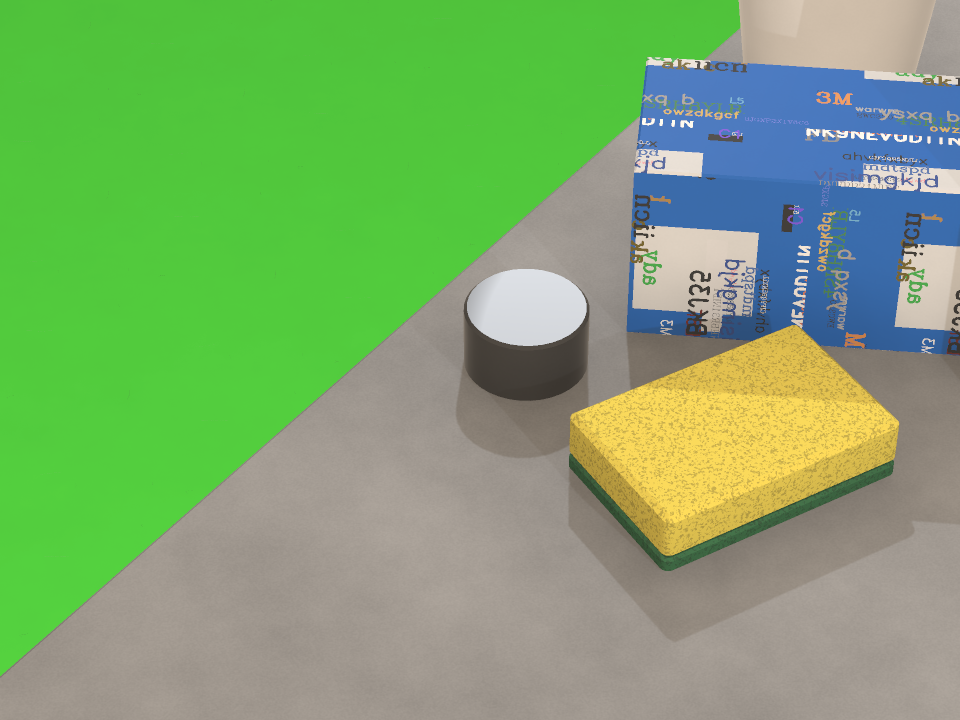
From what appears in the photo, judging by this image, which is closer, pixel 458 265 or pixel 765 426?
pixel 765 426

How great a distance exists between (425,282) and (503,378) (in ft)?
4.978

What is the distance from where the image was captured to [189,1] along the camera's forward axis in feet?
9.184

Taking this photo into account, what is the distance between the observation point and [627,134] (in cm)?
107.5

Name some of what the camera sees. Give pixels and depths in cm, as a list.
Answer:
- sponge [731,446]: 90.6 cm

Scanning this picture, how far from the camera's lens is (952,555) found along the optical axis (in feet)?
2.964

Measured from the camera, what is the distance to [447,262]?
2.489 metres

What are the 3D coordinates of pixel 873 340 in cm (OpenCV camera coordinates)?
(13.7, -0.7, 97.6)

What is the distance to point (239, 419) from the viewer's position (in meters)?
2.332

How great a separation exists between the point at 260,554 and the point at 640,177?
0.590 feet

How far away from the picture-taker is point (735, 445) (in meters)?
0.907

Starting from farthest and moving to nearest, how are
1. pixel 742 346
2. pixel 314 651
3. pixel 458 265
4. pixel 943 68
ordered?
pixel 458 265
pixel 943 68
pixel 742 346
pixel 314 651

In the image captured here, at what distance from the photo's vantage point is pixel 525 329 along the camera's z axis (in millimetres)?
949

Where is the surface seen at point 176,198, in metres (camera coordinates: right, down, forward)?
(-0.277, -0.147, 2.558)

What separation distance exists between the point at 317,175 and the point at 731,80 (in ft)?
5.332

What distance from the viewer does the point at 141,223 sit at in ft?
8.300

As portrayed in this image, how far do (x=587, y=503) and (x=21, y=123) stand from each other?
1806mm

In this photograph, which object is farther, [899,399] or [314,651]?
[899,399]
